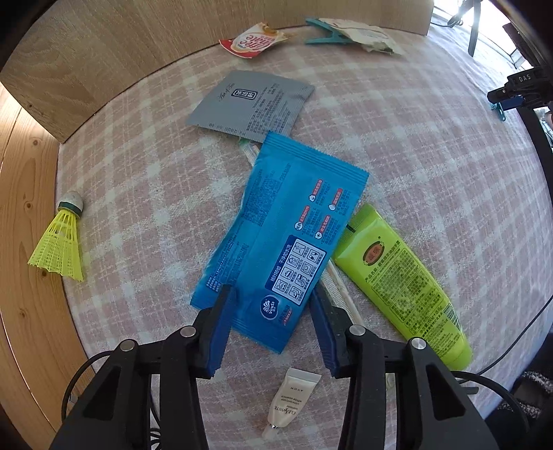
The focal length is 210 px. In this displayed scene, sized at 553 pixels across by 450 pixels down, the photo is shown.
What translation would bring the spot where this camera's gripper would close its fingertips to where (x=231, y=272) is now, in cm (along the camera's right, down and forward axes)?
(-2.4, -1.1, -1.5)

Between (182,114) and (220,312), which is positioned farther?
(182,114)

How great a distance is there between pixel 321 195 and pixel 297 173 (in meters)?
0.02

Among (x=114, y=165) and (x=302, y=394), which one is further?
(x=114, y=165)

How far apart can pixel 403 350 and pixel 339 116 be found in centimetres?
14.3

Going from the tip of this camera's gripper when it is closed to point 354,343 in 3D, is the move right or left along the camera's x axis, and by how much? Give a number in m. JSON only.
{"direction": "right", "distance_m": 0.031}

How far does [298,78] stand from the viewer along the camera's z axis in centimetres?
13.3

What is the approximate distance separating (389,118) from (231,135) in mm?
117

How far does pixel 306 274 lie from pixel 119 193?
14.5cm

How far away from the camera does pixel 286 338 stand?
0.11 m

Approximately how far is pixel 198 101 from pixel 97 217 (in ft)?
0.41

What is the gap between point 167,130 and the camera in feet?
0.43

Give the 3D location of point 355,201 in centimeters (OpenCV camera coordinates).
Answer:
(4.4, -1.6, 10.9)

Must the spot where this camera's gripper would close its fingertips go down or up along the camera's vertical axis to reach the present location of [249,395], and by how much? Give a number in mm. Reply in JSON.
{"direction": "down", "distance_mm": 72}

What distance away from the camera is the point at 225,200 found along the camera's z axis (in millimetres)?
125

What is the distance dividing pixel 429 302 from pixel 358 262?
0.06 metres

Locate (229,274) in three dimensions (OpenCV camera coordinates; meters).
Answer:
(-0.025, 0.024, 0.115)

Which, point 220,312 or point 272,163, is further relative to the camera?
point 272,163

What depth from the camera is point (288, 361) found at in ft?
0.36

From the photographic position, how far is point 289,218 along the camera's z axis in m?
0.11

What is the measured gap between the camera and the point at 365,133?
0.13 meters

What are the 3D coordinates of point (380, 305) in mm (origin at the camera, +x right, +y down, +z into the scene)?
(61, 43, 107)

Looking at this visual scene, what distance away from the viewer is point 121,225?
12.7cm

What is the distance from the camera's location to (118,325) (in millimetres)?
119

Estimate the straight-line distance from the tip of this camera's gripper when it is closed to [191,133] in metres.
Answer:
0.12
